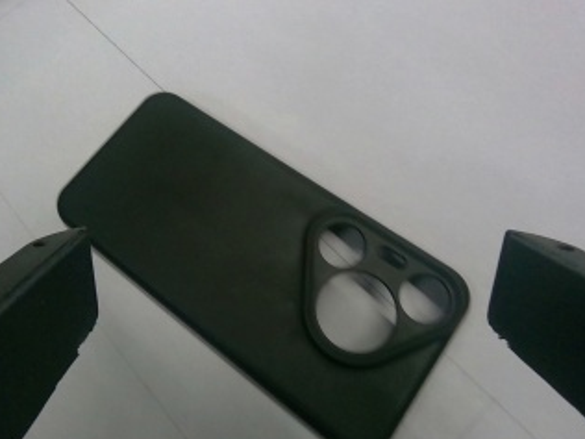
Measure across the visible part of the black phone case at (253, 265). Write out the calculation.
Physical size: about 16.2 cm
Opposite edges: (91, 160), (425, 377)
Apparent size = sqrt((425 - 91)^2 + (377 - 160)^2) = 398 px
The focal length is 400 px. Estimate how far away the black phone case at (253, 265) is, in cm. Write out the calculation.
Distance = focal length * physical size / apparent size = 400 * 16.2 / 398 = 16.3 cm
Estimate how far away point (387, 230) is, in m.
0.159
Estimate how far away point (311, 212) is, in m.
0.164
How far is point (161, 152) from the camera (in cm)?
18.0
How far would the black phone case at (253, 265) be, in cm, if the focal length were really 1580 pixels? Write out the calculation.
Distance = focal length * physical size / apparent size = 1580 * 16.2 / 398 = 64.3 cm
